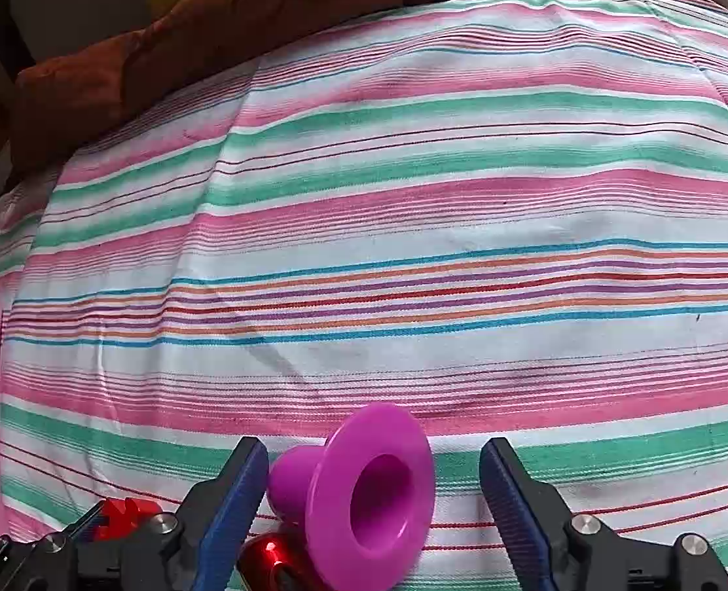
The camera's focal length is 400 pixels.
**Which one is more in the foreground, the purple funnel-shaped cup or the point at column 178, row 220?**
The purple funnel-shaped cup.

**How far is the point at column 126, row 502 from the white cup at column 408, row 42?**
Not in this picture.

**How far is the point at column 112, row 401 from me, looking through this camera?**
17.0 cm.

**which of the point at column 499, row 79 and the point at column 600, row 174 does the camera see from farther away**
The point at column 499, row 79.

